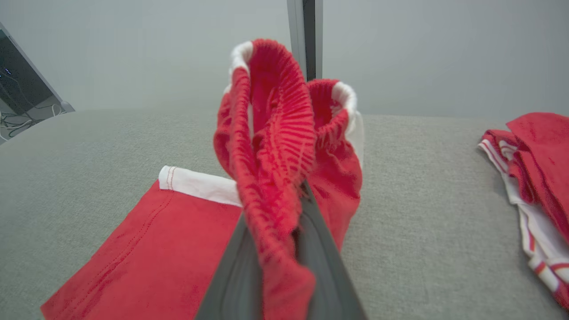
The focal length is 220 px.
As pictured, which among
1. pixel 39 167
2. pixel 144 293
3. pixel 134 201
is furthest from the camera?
pixel 39 167

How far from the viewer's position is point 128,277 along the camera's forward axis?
0.16 metres

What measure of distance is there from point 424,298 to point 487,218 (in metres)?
0.10

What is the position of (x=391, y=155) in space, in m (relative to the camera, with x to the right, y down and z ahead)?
(0.122, -0.023, 0.241)

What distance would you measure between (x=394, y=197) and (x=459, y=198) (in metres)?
0.06

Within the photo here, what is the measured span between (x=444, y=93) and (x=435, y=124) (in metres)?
0.41

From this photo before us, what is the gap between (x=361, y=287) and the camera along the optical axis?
0.487ft

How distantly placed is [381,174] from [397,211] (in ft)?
0.16

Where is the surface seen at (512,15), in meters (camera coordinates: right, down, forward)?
(0.493, -0.345, 0.424)

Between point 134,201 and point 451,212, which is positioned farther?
point 134,201

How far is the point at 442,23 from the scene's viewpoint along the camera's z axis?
1.542 ft

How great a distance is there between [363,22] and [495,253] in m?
0.56

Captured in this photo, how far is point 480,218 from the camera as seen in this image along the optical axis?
0.569 ft

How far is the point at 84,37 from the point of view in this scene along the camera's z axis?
2.236ft

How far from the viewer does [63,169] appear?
0.29 meters

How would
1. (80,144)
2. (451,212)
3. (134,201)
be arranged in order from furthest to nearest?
(80,144)
(134,201)
(451,212)

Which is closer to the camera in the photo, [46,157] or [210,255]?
[210,255]

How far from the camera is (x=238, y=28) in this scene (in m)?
0.57

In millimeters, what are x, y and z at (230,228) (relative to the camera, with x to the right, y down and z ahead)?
(-47, 45, 188)

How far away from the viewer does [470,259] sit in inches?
5.99

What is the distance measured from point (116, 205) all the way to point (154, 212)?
0.06 meters

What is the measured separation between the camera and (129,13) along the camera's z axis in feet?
1.97

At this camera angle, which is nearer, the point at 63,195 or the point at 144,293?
the point at 144,293
